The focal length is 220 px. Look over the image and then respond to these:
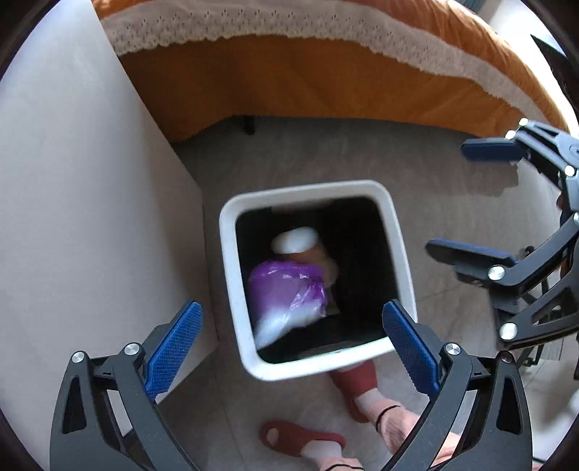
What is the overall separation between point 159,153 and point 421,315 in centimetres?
67.7

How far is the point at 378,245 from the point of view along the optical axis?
10.88 inches

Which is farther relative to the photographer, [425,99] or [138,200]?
[425,99]

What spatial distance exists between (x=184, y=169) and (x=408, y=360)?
396 mm

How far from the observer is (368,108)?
17.83 inches

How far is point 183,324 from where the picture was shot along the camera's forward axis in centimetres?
9.0

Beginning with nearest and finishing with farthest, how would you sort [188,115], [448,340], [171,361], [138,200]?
[171,361], [138,200], [188,115], [448,340]

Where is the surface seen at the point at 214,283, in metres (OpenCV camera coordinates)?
(-0.176, 0.096, 0.495)

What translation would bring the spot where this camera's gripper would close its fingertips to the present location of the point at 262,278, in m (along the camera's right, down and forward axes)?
(-0.029, 0.005, 0.108)

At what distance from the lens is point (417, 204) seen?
577 millimetres

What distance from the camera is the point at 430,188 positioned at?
1.950 feet

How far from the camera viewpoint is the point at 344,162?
58.5 cm

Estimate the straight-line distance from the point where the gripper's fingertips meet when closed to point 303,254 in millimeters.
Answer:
133

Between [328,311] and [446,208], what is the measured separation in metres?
0.510

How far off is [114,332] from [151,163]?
19.6 cm

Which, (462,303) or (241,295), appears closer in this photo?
(241,295)

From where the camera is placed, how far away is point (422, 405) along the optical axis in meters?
0.451

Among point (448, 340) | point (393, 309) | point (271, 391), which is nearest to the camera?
point (393, 309)

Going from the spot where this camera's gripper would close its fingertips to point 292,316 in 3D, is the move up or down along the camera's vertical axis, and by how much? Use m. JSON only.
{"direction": "down", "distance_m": 0.043}

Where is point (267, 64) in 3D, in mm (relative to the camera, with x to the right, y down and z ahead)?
(-40, -316, 301)

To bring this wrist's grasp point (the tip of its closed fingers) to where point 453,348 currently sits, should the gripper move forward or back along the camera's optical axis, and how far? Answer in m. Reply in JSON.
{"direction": "back", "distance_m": 0.068}

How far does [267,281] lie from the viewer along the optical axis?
23.7cm

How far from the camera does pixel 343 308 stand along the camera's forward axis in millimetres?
452

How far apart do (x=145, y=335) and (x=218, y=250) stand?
0.359 metres

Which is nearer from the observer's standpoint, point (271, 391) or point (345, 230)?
point (345, 230)

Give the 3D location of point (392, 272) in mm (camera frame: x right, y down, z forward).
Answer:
(123, 37, 247)

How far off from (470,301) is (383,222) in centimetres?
59.3
